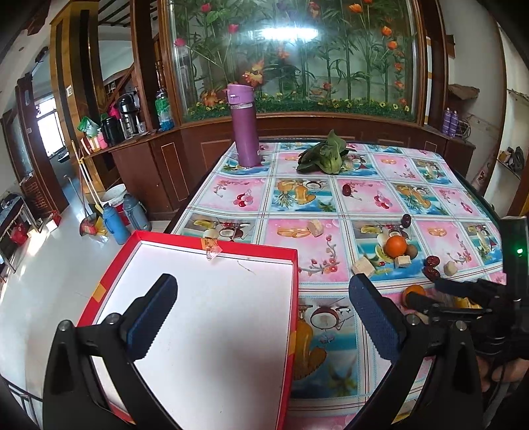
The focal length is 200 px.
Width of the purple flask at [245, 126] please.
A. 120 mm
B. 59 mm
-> B
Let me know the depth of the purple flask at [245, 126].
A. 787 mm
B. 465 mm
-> B
